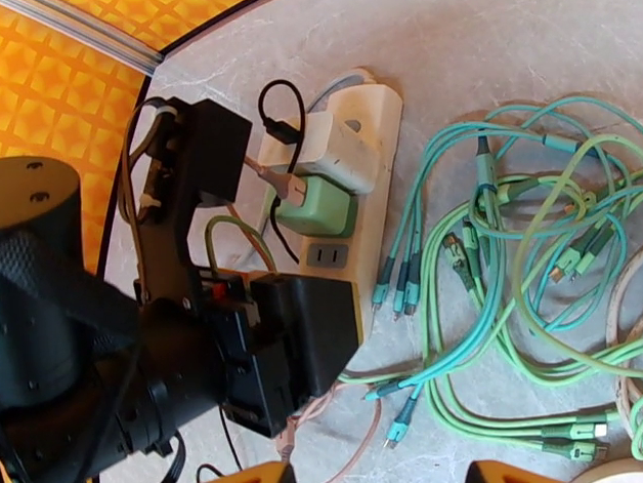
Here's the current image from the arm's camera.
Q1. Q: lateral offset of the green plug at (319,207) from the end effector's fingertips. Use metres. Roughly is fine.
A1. Maybe 0.04 m to the left.

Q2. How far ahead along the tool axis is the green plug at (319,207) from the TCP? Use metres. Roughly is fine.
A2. The green plug at (319,207): 0.19 m.

